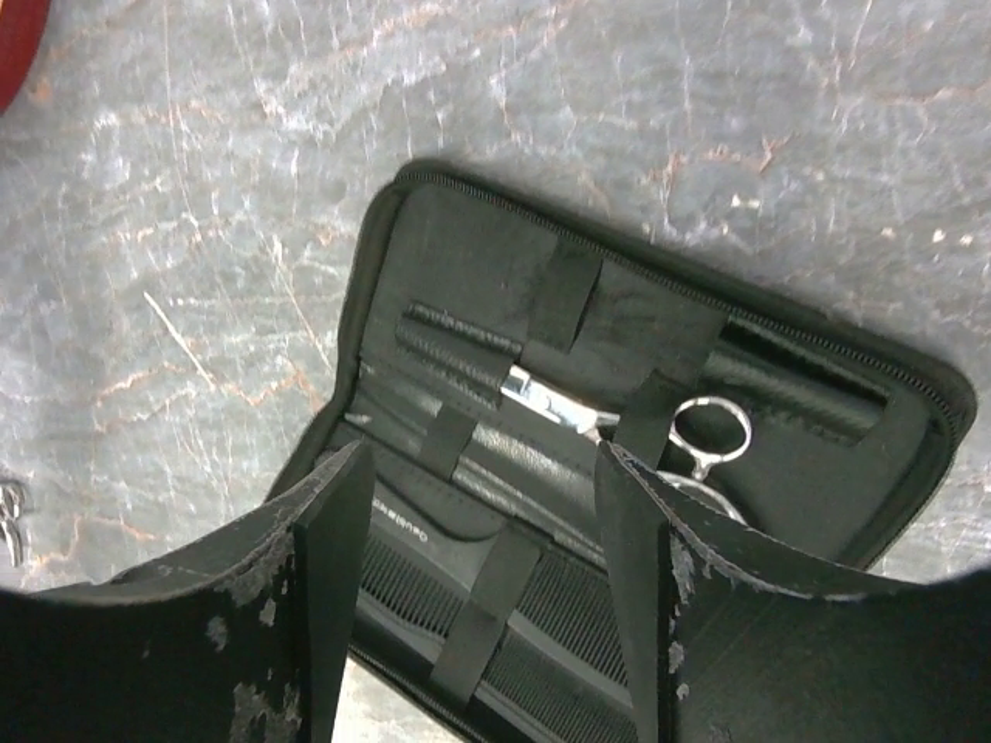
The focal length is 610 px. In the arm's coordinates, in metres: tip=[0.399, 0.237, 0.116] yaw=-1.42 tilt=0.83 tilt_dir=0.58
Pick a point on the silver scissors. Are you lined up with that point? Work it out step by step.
Silver scissors: at (521, 386)
Spot straight below the gripper: (584, 399)
Error right in the picture ≈ -0.025 m
Error up in the picture ≈ 0.004 m
Picture right, in the arm's axes = (cos(yaw), sin(yaw)) = (cos(-1.42), sin(-1.42)) = (0.150, -0.989)
Picture up, in the arm's axes = (-sin(yaw), cos(yaw)) = (0.989, 0.150)
Move = error right · picture right + error up · picture up = -0.025 · (0.150, -0.989) + 0.004 · (0.989, 0.150) = (0.000, 0.025) m
Target = tip + move = (0.399, 0.237) + (0.000, 0.025) = (0.399, 0.262) m
Distance to move = √(0.000² + 0.025²) = 0.025 m
Lined up (within 0.02 m)? 0.025 ≥ 0.02, so no
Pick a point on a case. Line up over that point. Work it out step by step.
Case: at (493, 618)
Spot straight below the gripper: (584, 399)
Error right in the picture ≈ -0.034 m
Error up in the picture ≈ -0.092 m
Picture right, in the arm's axes = (cos(yaw), sin(yaw)) = (cos(-1.42), sin(-1.42)) = (0.150, -0.989)
Picture up, in the arm's axes = (-sin(yaw), cos(yaw)) = (0.989, 0.150)
Move = error right · picture right + error up · picture up = -0.034 · (0.150, -0.989) + (-0.092) · (0.989, 0.150) = (-0.096, 0.020) m
Target = tip + move = (0.399, 0.237) + (-0.096, 0.020) = (0.303, 0.257) m
Distance to move = √((-0.096)² + 0.020²) = 0.098 m
Lined up already (within 0.02 m)? 0.098 ≥ 0.02, so no
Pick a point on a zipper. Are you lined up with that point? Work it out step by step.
Zipper: at (425, 177)
Spot straight below the gripper: (584, 399)
Error right in the picture ≈ -0.062 m
Error up in the picture ≈ 0.085 m
Picture right, in the arm's axes = (cos(yaw), sin(yaw)) = (cos(-1.42), sin(-1.42)) = (0.150, -0.989)
Picture up, in the arm's axes = (-sin(yaw), cos(yaw)) = (0.989, 0.150)
Move = error right · picture right + error up · picture up = -0.062 · (0.150, -0.989) + 0.085 · (0.989, 0.150) = (0.075, 0.074) m
Target = tip + move = (0.399, 0.237) + (0.075, 0.074) = (0.474, 0.311) m
Distance to move = √(0.075² + 0.074²) = 0.105 m
Lined up (within 0.02 m)? 0.105 ≥ 0.02, so no
